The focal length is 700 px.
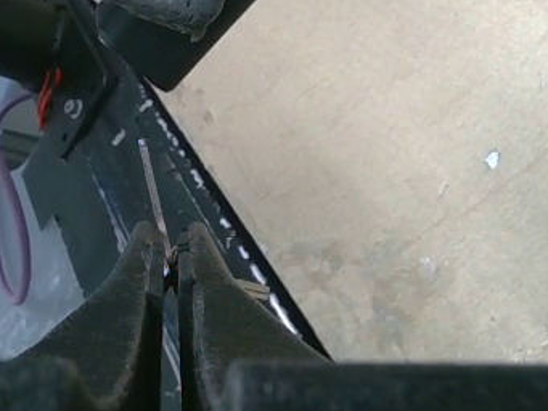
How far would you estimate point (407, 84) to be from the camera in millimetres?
281

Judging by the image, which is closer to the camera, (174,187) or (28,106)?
(174,187)

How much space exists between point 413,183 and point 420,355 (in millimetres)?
62

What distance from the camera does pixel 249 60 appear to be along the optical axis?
0.35 m

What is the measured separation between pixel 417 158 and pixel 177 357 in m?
0.21

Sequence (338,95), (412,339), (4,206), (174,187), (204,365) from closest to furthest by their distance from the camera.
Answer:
(204,365) → (412,339) → (338,95) → (174,187) → (4,206)

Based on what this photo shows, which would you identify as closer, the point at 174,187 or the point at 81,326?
the point at 81,326

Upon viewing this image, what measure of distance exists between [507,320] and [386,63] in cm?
11.2

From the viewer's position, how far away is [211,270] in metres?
0.11

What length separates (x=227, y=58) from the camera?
0.37 meters

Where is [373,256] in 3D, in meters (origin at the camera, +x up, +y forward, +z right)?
(-0.019, 0.277, 0.037)

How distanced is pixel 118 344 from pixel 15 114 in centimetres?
49.7

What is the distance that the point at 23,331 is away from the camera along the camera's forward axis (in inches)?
17.91

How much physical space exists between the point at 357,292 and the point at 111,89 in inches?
9.24

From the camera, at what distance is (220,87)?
364mm

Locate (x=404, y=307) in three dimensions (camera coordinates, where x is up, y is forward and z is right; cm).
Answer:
(-3.6, 26.4, 4.6)

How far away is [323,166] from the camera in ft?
1.00

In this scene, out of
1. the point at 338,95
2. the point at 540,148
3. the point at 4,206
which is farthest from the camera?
the point at 4,206

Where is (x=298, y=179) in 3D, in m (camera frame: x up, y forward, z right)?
(0.012, 0.314, 0.009)

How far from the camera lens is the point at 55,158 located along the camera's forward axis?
466 millimetres

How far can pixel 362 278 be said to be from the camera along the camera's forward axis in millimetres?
279

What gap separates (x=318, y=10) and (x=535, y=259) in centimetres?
15.2
